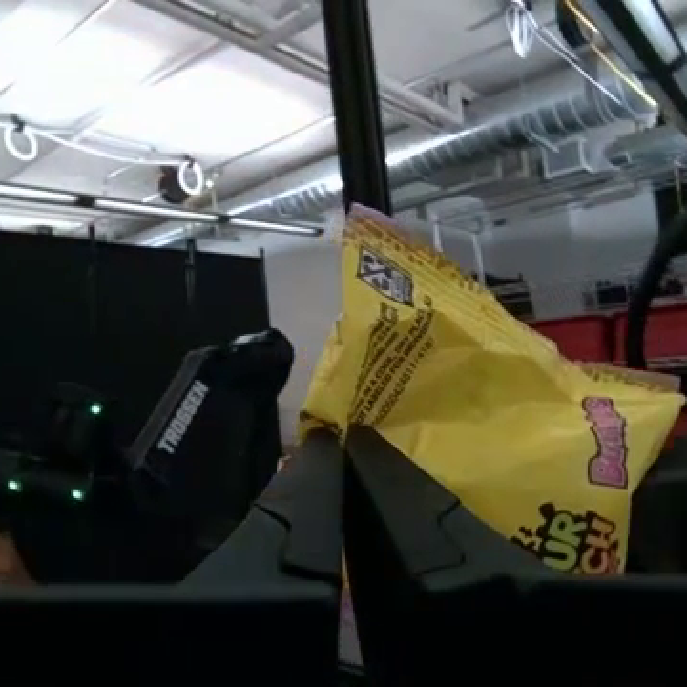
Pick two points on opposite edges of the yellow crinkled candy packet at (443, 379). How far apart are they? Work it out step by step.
Physical size ≈ 6.5 cm
Edges: (335, 322), (639, 483)
Size in the image = sqrt((639 - 335)^2 + (483 - 322)^2) = 344 px
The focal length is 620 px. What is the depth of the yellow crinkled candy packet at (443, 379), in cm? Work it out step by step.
Depth = focal length * physical size / size in the image = 620 * 6.5 / 344 = 11.7 cm
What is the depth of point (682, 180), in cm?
392.8
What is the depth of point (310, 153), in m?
4.79
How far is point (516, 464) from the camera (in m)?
0.11
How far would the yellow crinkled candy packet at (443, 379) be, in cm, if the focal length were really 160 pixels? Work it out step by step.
Depth = focal length * physical size / size in the image = 160 * 6.5 / 344 = 3.0 cm
